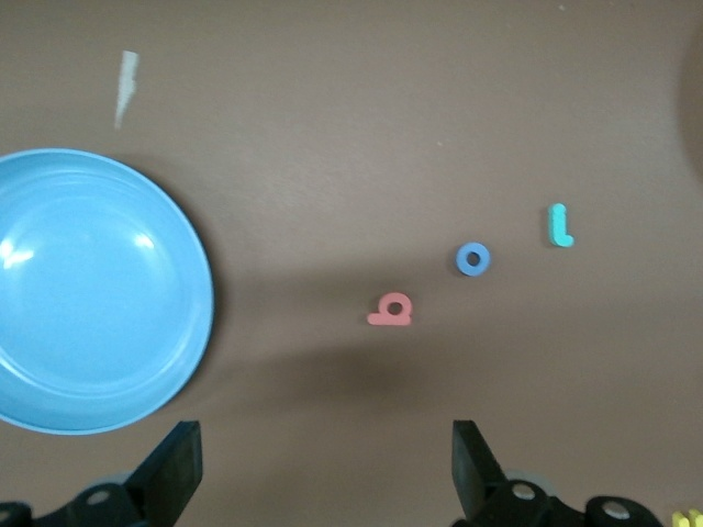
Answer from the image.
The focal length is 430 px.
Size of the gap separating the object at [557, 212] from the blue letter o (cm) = 5
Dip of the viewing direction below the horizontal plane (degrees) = 85
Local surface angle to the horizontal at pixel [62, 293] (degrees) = 1
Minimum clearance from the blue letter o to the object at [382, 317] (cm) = 4
